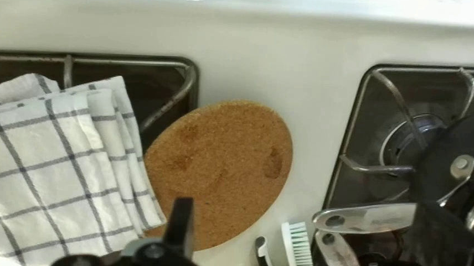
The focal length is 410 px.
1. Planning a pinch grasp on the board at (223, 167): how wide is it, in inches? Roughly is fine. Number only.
5
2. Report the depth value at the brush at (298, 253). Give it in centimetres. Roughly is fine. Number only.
51
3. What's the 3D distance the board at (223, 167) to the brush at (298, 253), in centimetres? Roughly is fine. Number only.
20
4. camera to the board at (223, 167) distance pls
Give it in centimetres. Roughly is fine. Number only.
37
